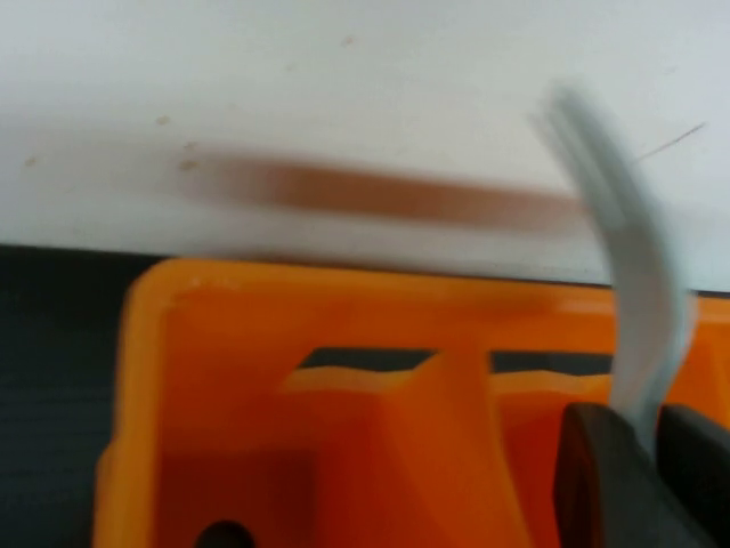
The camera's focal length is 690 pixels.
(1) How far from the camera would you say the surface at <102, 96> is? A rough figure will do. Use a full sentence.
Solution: Looking through the camera, the surface at <102, 96> is about 7 inches away.
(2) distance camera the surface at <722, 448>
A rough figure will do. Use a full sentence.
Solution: The camera sees the surface at <722, 448> at a depth of 4 inches.
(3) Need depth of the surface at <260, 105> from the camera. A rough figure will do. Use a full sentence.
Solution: From the viewpoint of this photo, the surface at <260, 105> is 8 inches away.
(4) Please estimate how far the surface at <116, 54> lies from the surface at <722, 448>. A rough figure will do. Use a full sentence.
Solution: The surface at <116, 54> and the surface at <722, 448> are 6 inches apart.
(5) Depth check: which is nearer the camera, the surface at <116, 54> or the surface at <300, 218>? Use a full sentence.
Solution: Measured from the camera, the closer of the surface at <116, 54> and the surface at <300, 218> is the surface at <116, 54>.
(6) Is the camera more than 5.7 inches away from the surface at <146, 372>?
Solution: Nope.
